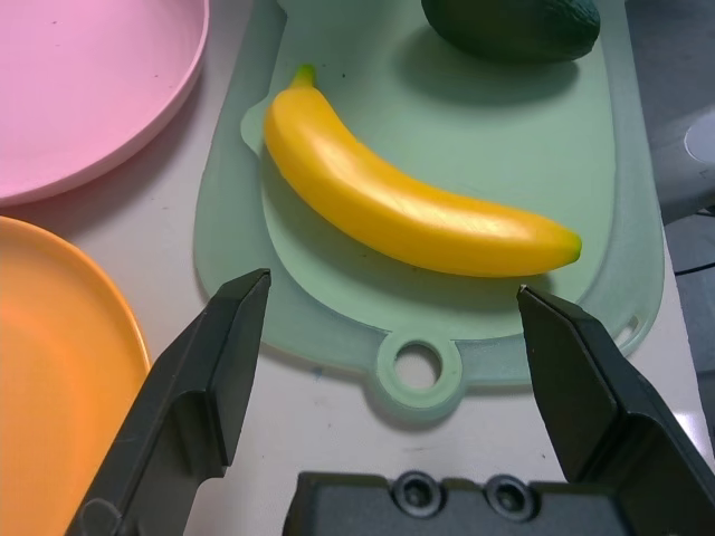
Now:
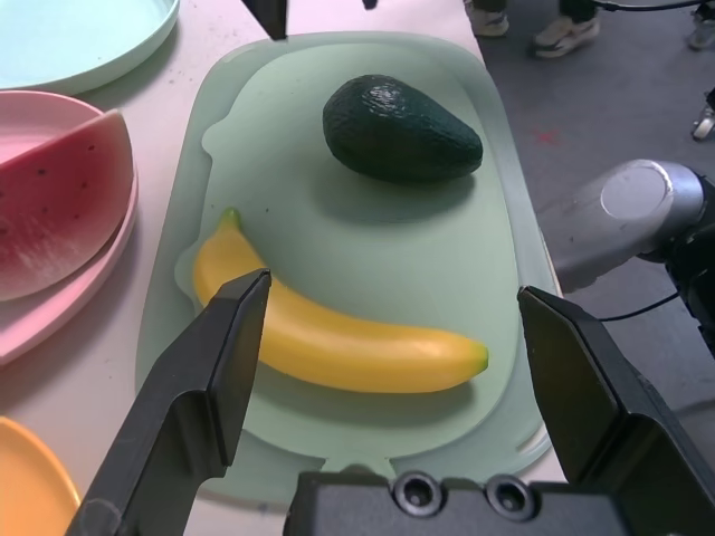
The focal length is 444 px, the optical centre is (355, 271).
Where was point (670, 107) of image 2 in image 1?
out of view
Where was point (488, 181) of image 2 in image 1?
[593, 72]
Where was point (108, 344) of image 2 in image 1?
[168, 191]
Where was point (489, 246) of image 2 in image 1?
[588, 141]
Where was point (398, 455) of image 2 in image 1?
[465, 338]
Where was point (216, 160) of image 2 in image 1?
[291, 16]
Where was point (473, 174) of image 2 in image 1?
[577, 62]
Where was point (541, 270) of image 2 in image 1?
[641, 175]
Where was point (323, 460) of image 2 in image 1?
[385, 334]
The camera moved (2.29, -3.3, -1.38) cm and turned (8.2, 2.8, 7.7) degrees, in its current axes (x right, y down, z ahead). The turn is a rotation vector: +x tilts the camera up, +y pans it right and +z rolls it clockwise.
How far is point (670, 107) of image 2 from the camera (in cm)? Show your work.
In image 1: out of view, so can't triangulate
Depth: about 116.2 cm
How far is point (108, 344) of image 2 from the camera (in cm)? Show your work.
In image 1: (168, 191)
Lens distortion: small
With the camera's turn undone = (168, 191) rotated by (-8.2, -2.8, -7.7) degrees = (139, 282)
Shift in y = 282 - 344 = -62 px
Pixels from centre = 282 - 271 = 11 px
Depth = (focal length * move down - pixels from centre * move ahead) / shift = (444 * (-3.3) - 11 * (-1.38)) / (-62) = (-1465.2 - (-15.18)) / (-62) = -1450.02 / (-62) = 23.4 cm
